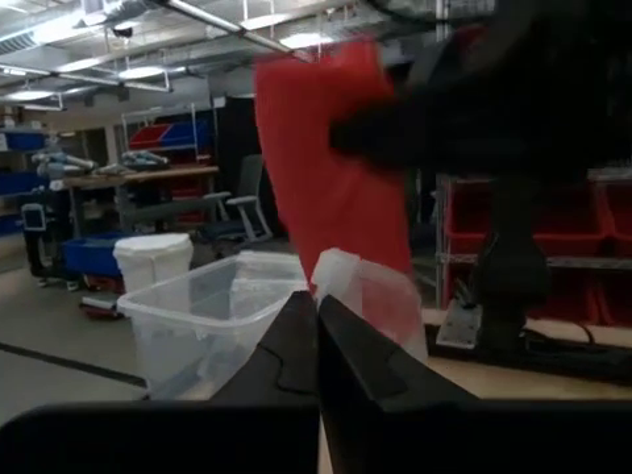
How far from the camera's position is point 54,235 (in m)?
3.496

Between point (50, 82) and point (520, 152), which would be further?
point (50, 82)

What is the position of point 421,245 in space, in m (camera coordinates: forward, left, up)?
(3.055, -0.736, -0.061)

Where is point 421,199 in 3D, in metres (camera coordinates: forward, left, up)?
(3.193, -0.768, 0.274)

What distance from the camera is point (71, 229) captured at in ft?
11.529

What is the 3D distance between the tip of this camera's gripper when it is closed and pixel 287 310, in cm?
2.0

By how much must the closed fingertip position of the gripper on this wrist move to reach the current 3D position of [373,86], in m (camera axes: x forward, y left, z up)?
(0.033, -0.018, 0.070)

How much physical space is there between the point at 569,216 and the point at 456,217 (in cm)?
44.5

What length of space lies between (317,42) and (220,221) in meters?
2.795

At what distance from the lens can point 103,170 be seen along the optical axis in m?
3.543

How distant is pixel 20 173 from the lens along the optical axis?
448.1 centimetres

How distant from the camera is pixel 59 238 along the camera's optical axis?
3.522 m

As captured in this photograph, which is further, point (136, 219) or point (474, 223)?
point (136, 219)

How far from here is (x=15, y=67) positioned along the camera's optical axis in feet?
16.637

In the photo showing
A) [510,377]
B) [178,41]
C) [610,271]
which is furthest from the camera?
[178,41]

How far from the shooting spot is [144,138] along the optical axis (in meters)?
5.028

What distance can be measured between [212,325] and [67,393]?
6.827ft

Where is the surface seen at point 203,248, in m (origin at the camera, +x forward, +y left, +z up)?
(4.052, 1.092, -0.109)

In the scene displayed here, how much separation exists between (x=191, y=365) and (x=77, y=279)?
3500mm

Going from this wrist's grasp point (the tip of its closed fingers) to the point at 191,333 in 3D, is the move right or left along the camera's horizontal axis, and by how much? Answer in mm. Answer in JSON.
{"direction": "left", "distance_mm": 120}

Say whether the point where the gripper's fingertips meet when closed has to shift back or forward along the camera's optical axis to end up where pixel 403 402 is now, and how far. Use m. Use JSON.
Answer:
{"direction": "back", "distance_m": 0.052}

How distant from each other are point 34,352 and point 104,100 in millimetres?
4323

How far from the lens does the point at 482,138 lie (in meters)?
0.143

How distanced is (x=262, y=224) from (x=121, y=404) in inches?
138.10

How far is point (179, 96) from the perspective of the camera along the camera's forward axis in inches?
230.12

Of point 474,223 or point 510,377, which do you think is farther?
point 474,223

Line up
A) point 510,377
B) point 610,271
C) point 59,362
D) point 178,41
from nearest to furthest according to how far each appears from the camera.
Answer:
point 510,377 < point 610,271 < point 59,362 < point 178,41
